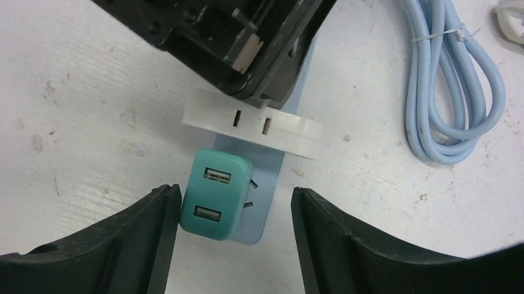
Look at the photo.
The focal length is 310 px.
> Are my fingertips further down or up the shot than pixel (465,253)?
The fingertips are further up in the shot.
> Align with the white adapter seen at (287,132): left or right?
The answer is right.
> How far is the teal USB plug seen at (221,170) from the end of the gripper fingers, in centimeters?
roughly 1.3 cm
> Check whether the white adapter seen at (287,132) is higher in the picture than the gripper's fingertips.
Yes.
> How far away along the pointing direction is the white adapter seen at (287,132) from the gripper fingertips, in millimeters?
13 mm.
